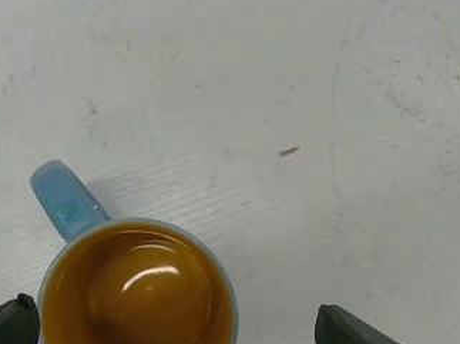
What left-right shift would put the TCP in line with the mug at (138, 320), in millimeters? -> 21 mm left.
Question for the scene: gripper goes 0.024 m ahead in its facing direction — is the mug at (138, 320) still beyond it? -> Yep.
